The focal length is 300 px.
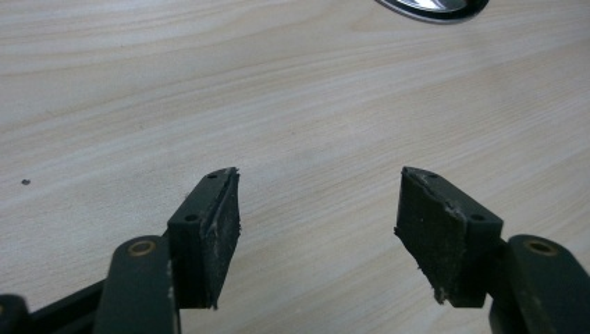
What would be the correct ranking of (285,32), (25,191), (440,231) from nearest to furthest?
(440,231) → (25,191) → (285,32)

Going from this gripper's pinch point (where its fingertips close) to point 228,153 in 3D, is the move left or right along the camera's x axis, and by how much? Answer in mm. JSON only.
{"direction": "left", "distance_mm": 43}

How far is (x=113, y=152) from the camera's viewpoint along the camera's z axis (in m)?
0.14

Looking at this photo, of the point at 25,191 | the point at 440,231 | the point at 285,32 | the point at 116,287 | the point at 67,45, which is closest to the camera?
the point at 116,287

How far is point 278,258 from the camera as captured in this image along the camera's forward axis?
14.2 centimetres

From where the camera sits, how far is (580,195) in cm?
20.1

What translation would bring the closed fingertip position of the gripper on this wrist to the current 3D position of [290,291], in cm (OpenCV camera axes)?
(-1.2, 5.0, 2.5)

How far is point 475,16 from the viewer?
9.15 inches

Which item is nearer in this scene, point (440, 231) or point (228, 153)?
point (440, 231)

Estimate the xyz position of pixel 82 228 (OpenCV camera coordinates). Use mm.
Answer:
(-89, 26, 126)

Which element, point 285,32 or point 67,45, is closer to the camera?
point 67,45

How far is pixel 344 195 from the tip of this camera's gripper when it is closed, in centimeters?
5.0

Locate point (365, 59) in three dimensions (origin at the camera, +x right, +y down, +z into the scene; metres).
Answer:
(0.045, -0.069, 0.193)

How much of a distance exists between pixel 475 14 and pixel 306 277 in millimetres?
234

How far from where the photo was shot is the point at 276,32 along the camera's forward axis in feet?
0.60

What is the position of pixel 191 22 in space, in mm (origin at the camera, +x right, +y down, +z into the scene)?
(-59, -82, 170)

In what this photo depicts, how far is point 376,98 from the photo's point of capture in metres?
0.19

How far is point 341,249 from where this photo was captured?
5.93 inches

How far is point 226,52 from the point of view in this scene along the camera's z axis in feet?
0.56

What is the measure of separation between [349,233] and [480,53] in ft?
0.57

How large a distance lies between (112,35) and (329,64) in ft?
0.39

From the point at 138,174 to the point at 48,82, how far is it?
62 millimetres

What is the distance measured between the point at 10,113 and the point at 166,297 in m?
0.14

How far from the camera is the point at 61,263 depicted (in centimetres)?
12.1

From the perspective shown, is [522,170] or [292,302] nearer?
[292,302]

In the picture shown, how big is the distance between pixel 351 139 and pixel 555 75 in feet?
0.63

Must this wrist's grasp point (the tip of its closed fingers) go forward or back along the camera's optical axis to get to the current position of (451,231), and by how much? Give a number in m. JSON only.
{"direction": "back", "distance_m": 0.040}
